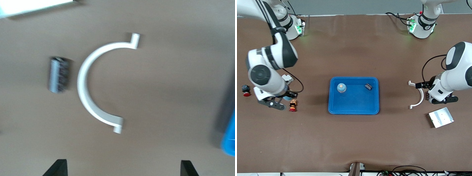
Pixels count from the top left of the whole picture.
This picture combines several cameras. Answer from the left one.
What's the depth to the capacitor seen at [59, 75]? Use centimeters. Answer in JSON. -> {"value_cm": 34.3}
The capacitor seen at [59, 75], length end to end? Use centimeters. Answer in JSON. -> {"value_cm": 6.5}
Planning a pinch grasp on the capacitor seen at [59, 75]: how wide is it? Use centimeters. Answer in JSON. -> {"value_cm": 3.8}
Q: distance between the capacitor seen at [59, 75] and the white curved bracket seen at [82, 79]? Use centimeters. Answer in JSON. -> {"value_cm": 4.1}
